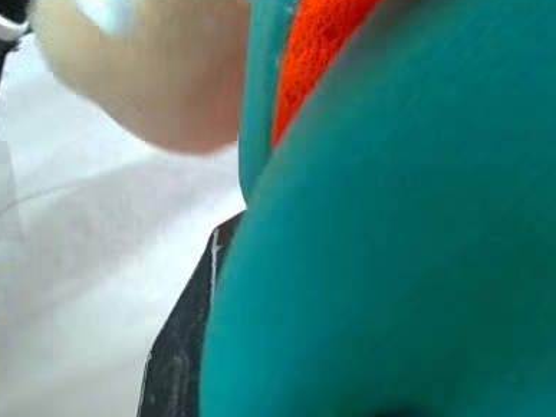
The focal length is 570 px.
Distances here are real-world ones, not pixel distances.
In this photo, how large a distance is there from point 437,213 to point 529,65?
15mm

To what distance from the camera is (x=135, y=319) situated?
32.4 cm

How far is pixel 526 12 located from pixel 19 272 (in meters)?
0.376

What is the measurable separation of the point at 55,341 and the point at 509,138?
1.052ft

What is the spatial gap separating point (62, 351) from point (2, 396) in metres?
0.038

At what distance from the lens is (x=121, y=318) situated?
12.87 inches

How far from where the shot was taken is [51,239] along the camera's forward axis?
0.384 m

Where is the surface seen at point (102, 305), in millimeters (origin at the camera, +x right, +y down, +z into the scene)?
(-105, 58, 336)

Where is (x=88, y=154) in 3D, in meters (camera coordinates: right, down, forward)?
(-0.154, -0.044, 0.447)

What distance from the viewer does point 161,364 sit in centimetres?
7.2

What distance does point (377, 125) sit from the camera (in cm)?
5.3

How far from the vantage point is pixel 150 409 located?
0.229 ft

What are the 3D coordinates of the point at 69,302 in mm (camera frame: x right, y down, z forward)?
(-127, 58, 342)

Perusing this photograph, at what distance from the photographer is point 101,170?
0.428 m

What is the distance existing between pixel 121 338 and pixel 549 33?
30.4cm

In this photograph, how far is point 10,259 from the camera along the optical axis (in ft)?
1.235

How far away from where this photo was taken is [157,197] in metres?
0.394
